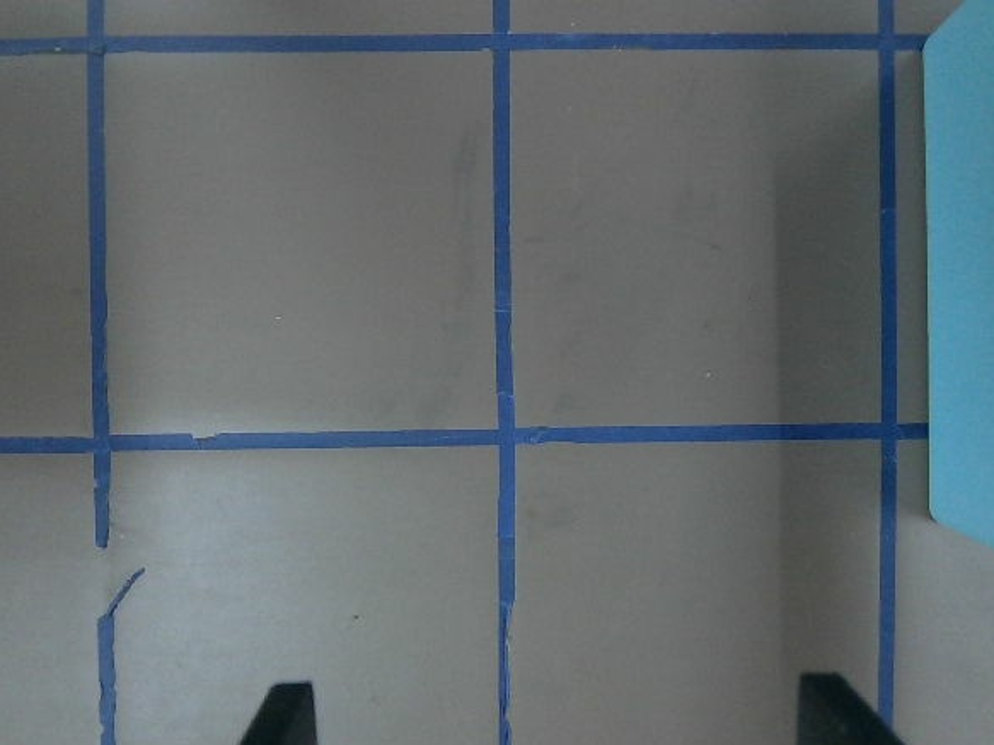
[request] How far am I from the light-blue bin at (979, 80), measured at the fingertips?
1. 19.7 centimeters
2. 43.2 centimeters
3. 29.2 centimeters
4. 64.1 centimeters
[reply] 2. 43.2 centimeters
